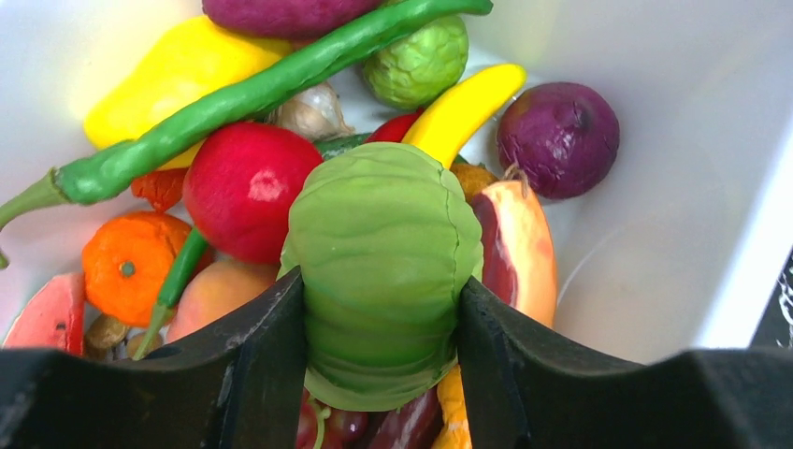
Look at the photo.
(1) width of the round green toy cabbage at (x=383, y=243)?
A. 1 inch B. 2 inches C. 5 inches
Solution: B
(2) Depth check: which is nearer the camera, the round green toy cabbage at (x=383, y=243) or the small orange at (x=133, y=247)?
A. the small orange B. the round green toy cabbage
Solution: B
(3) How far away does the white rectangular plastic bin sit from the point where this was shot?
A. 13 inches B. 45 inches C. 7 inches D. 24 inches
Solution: C
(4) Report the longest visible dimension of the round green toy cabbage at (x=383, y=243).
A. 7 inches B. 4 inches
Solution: B
